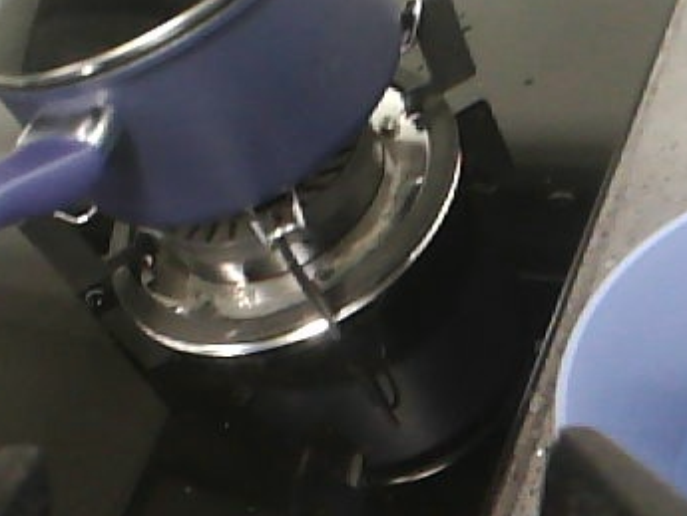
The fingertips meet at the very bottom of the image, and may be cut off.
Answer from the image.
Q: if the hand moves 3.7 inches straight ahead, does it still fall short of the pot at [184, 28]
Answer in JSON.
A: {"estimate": true}
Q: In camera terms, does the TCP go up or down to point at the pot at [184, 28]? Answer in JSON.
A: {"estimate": "up"}
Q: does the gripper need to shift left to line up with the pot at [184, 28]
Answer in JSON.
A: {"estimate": true}
